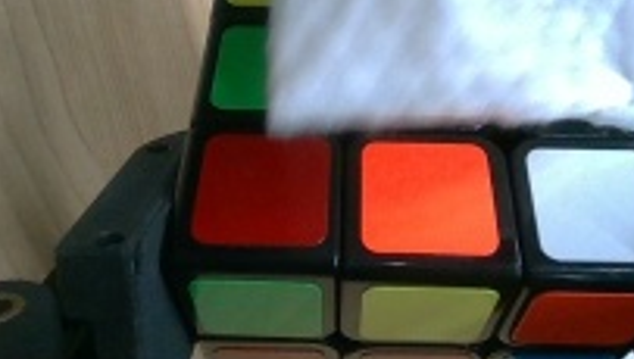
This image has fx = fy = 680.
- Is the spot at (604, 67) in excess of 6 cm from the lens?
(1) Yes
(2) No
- (1)
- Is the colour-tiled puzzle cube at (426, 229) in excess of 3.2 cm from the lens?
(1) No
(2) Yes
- (2)
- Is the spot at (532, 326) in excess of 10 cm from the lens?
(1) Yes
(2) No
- (2)
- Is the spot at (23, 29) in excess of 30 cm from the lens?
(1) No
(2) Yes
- (1)
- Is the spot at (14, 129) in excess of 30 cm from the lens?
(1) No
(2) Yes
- (1)
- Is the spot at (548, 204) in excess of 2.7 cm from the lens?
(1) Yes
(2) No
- (1)
